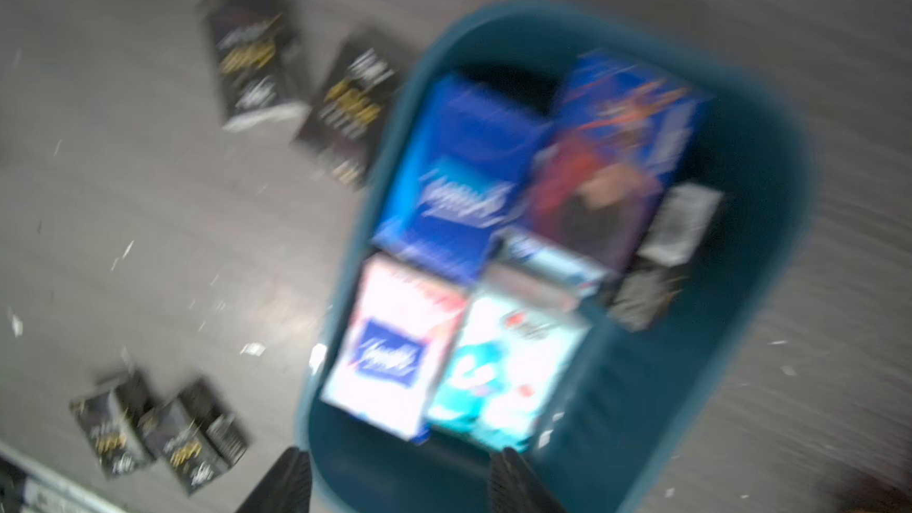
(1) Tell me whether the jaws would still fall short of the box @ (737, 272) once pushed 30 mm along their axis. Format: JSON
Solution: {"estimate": true}
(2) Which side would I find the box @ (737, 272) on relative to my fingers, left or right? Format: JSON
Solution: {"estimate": "right"}
